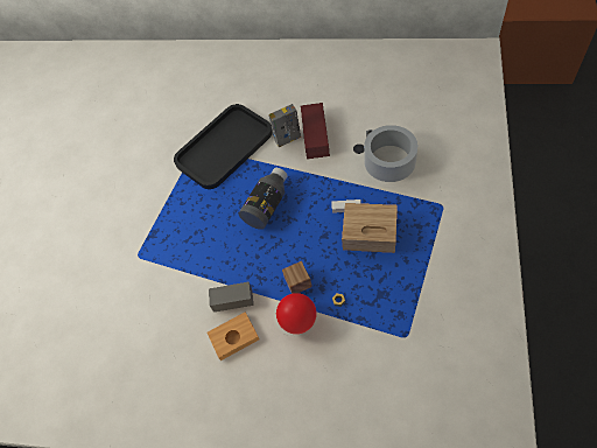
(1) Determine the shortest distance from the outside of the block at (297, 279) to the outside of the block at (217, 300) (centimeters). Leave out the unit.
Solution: 6.0
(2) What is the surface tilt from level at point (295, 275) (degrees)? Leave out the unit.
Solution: 1
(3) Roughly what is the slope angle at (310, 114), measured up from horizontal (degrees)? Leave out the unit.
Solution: 0
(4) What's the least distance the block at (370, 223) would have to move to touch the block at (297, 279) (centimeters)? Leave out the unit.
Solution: 7.9
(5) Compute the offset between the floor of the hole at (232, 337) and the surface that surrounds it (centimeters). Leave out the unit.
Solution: 1.5
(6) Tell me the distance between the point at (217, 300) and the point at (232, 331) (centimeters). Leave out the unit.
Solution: 5.9
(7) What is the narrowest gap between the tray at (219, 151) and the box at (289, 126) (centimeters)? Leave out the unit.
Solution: 1.4
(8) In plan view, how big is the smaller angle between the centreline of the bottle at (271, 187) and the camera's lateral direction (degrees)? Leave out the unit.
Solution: 63
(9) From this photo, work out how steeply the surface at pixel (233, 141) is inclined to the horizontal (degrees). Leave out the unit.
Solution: 0
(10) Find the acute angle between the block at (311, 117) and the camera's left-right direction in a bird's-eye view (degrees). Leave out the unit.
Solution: 85
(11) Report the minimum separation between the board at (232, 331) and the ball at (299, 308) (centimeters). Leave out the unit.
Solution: 4.1
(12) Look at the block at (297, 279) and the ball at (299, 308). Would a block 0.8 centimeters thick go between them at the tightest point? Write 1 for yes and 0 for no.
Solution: 1
